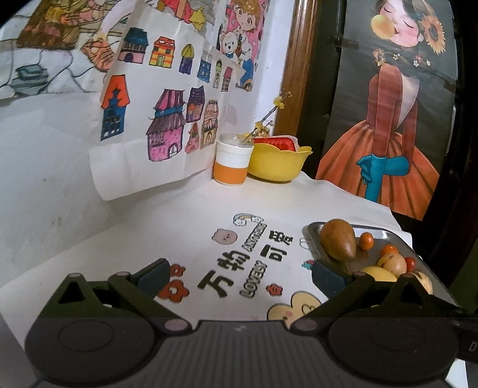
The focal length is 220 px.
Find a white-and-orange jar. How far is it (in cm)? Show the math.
Position in the image: (231, 162)
Edges: (228, 185), (236, 134)
Span in the image = sqrt((236 - 228)**2 + (185 - 134)**2) = 52 px
Real span ~ 12.1 cm
Distance from the camera = focal length * real span / span in the image = 220 * 12.1 / 52 = 51.2 cm
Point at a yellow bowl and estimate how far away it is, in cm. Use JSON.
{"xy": [279, 164], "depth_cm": 53.0}
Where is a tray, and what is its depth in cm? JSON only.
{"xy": [385, 233], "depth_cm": 36.9}
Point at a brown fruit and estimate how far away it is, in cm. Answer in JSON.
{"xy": [338, 242], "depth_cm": 28.0}
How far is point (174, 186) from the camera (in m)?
0.391
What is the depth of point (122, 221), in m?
0.283
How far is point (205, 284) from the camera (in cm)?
21.6
